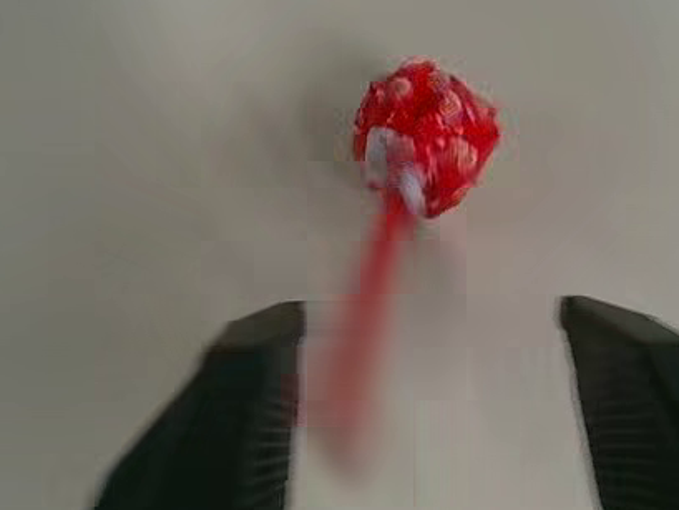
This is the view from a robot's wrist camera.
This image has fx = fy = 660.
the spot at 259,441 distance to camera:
71 mm
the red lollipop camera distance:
118 mm
